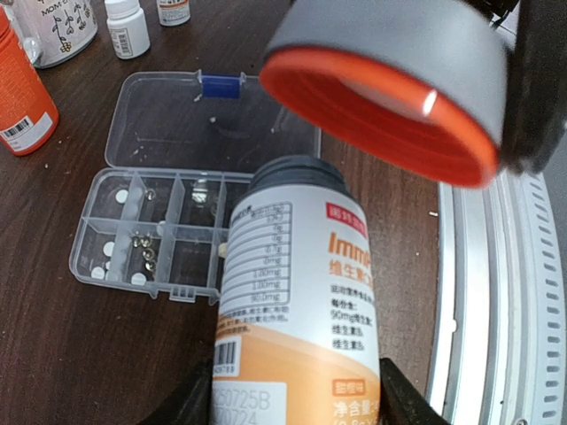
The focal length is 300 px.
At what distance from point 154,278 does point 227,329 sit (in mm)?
74

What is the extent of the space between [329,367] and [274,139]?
0.15 m

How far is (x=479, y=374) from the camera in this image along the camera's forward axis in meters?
0.14

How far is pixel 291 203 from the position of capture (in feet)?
0.29

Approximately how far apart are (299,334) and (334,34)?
6.2 centimetres

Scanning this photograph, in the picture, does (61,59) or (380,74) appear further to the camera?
(61,59)

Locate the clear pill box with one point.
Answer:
(151,230)

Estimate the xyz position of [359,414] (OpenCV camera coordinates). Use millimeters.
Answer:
(16, 47, 61)

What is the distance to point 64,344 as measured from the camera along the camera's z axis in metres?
0.12

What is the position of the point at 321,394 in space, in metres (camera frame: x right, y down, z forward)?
(0.007, 0.040, 0.061)

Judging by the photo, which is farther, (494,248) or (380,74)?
(494,248)

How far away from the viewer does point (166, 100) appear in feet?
0.64

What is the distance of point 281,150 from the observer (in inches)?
7.31

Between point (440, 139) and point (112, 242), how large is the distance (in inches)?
6.34

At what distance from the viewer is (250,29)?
0.816 feet

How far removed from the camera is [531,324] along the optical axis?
0.15m

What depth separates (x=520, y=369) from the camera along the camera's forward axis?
0.454 feet

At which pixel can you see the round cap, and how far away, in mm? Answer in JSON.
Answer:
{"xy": [390, 88], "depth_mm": 32}

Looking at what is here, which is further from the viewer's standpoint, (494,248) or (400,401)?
(494,248)
